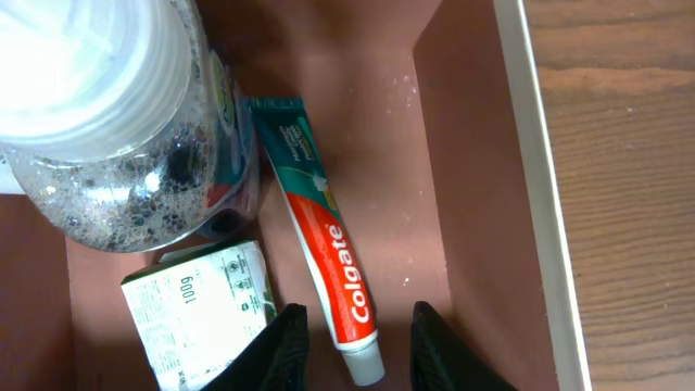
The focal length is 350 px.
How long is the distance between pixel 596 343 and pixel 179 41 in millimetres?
247

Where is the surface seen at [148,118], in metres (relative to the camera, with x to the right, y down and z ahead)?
(-0.040, -0.015, 0.069)

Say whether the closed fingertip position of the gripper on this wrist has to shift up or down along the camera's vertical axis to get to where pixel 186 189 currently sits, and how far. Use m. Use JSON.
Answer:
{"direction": "up", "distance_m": 0.035}

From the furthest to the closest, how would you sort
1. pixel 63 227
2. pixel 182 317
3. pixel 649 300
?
1. pixel 649 300
2. pixel 182 317
3. pixel 63 227

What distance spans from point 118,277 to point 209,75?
131mm

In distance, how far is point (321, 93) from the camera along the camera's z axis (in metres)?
0.19

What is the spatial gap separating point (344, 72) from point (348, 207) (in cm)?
7.3

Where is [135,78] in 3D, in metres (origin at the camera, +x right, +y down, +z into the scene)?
(-0.038, -0.021, 0.062)

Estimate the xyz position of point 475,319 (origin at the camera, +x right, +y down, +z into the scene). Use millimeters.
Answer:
(59, 58, 165)

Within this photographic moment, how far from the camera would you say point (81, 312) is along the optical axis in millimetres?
166

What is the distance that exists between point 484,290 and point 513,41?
0.323 feet

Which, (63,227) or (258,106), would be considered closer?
(63,227)

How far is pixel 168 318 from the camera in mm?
143

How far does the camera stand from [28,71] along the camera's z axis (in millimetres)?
53

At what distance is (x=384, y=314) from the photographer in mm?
184

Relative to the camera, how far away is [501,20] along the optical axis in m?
0.11

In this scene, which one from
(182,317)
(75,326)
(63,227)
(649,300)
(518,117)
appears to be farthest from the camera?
(649,300)

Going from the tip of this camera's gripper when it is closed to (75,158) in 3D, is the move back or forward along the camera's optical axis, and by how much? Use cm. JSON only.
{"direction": "back", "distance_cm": 2.7}

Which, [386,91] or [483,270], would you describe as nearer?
[483,270]

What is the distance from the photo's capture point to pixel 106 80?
5.9 centimetres

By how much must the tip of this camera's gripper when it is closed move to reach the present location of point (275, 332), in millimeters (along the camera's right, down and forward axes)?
(-15, -4, -19)

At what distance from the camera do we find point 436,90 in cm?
17.3

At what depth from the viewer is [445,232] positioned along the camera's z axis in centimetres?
18.6

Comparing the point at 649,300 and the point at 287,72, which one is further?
the point at 649,300

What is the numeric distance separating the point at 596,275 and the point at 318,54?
0.663 ft

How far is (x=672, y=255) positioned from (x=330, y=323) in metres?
0.21

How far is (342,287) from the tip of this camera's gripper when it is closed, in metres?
0.07
